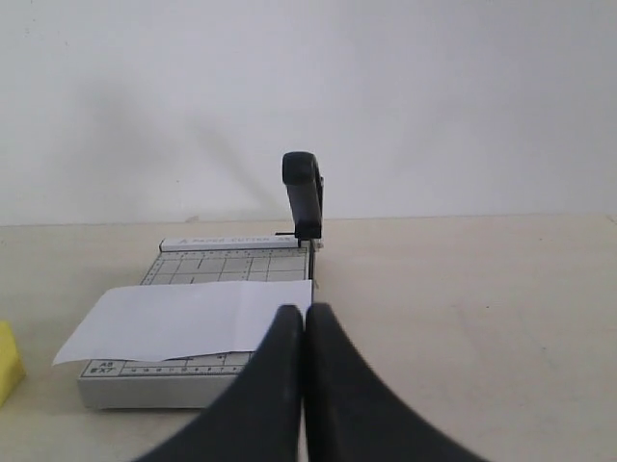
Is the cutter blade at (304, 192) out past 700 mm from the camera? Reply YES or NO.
NO
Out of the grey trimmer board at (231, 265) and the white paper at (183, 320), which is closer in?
The white paper
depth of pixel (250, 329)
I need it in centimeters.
41.4 cm
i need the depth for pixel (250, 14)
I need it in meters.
0.588 m
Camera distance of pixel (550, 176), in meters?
0.649 m
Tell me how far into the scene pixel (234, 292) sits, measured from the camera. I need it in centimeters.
47.1 cm
